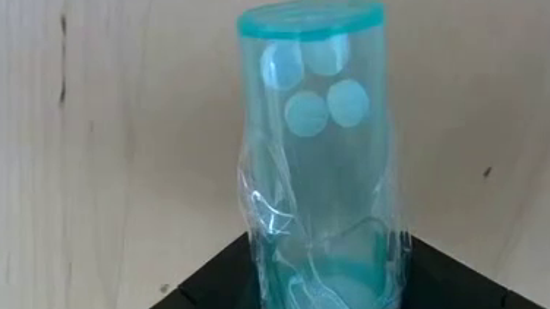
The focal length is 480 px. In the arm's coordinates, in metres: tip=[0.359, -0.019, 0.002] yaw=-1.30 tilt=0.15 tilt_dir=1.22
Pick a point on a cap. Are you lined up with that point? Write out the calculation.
Cap: pixel (322, 305)
Where the gripper would land: (325, 260)
Gap right in the image ≈ 0.000 m
Gap up in the image ≈ 0.001 m
Image right, in the arm's axes = (cos(yaw), sin(yaw)) = (cos(-1.30), sin(-1.30)) = (0.267, -0.964)
Image up, in the arm's axes = (-sin(yaw), cos(yaw)) = (0.964, 0.267)
Move = gap right * image right + gap up * image up = 0.000 * (0.267, -0.964) + 0.001 * (0.964, 0.267) = (0.001, 0.000) m
Goal = tip + move = (0.359, -0.019) + (0.001, 0.000) = (0.360, -0.019) m
Distance to move = sqrt(0.001^2 + 0.000^2) = 0.001 m
Lined up (within 0.02 m)? 0.001 < 0.02, so yes
